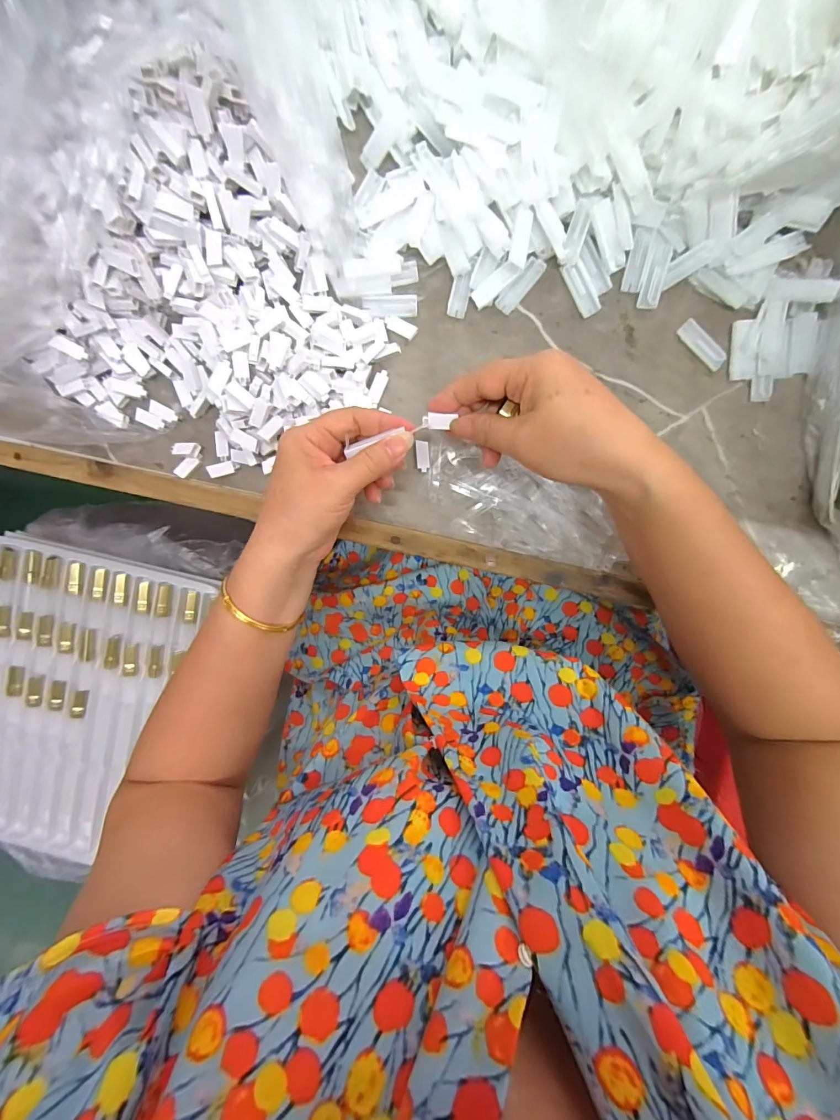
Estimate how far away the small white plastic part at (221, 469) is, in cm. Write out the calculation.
Opposite edges: (206, 472), (237, 466)
True span ≈ 2.6 cm
Apparent span = √((237 − 206)² + (472 − 466)²) = 32 px
Focal length ≈ 420 px
Depth = focal length × true span ÷ apparent span = 420 × 2.6 ÷ 32 = 34.1 cm
